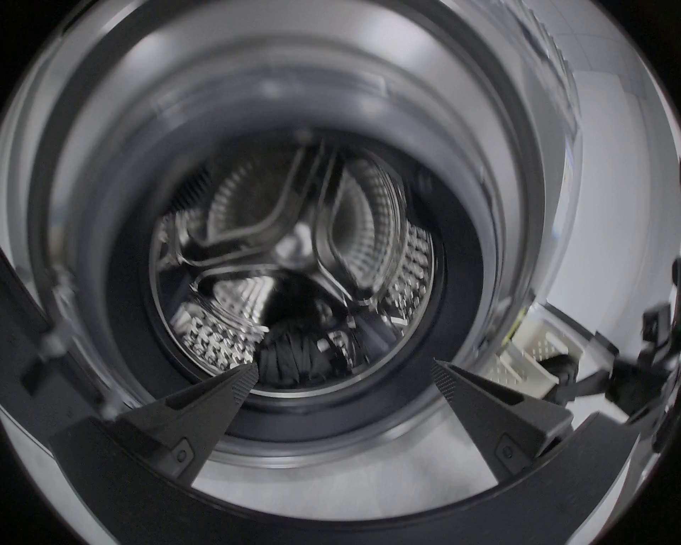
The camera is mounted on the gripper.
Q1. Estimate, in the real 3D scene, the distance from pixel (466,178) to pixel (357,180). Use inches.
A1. Straight line: 12.9 in.

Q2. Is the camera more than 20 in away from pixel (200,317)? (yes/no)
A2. No.

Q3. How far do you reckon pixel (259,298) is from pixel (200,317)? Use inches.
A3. About 5.4 in, straight-line.

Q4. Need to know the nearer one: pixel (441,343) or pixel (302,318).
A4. Pixel (441,343) is nearer.

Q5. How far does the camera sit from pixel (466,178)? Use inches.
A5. Around 3.0 in.

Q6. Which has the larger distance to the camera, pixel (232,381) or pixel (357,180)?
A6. Pixel (357,180), it's more distant.

